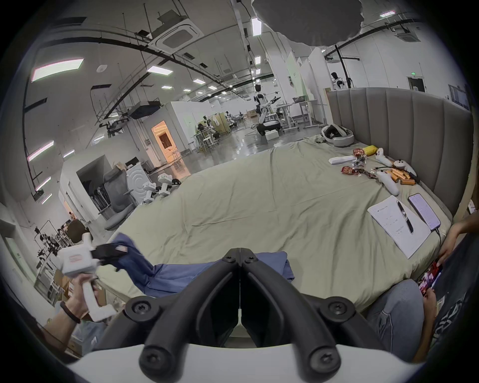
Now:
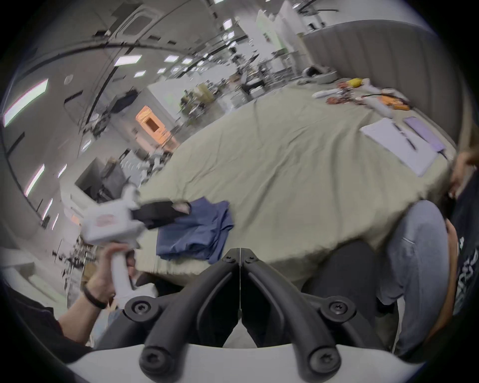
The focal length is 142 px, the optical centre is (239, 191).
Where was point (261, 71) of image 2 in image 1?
[278, 113]
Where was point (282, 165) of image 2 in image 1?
[291, 236]
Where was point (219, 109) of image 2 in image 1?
[233, 143]
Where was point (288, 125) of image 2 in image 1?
[302, 192]
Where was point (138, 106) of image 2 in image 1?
[157, 118]
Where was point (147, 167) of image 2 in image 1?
[152, 189]
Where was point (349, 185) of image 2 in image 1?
[347, 267]
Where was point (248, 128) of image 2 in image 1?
[262, 183]
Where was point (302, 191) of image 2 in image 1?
[305, 267]
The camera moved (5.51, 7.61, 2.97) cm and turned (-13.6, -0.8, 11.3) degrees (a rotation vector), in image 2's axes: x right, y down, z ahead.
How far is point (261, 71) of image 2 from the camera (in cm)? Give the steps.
In image 1: (278, 113)
Lens distortion: too large to triangulate
Depth by eye ~ 344.9 cm
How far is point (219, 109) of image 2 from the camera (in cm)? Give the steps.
In image 1: (233, 143)
Lens distortion: too large to triangulate
Depth by eye ~ 421.9 cm
